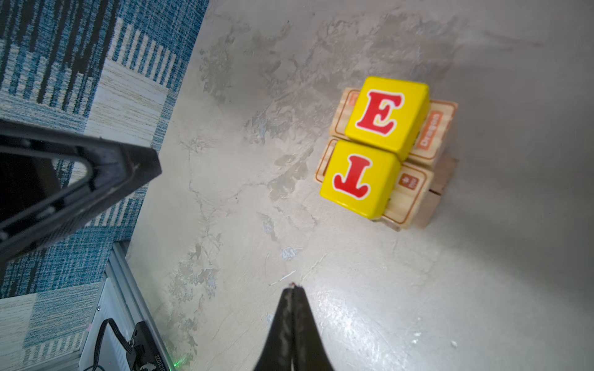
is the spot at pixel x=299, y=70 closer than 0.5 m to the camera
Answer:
Yes.
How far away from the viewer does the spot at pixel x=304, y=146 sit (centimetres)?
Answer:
Roughly 22.9 cm.
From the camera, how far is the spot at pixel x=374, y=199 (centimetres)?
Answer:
Roughly 9.3 cm.
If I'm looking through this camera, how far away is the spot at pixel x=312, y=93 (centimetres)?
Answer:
Roughly 23.3 cm.
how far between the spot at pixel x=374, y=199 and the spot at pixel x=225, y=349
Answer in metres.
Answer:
Roughly 0.273 m.
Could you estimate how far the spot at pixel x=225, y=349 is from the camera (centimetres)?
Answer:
Roughly 25.6 cm.
